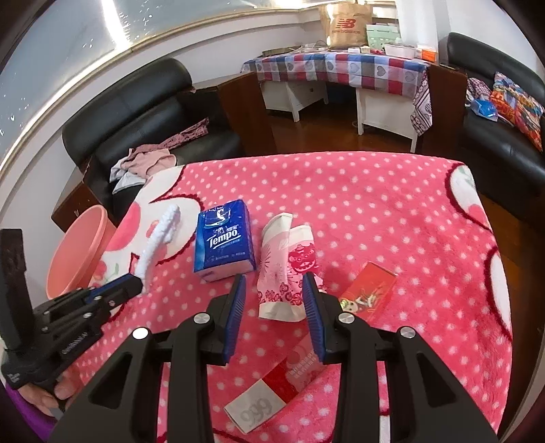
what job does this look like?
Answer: probably picking up or clearing tabletop items
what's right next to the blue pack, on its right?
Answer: a crumpled pink and white item
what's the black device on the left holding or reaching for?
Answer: a slim white object
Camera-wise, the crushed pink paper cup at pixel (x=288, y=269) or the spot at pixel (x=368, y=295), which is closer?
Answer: spot at pixel (x=368, y=295)
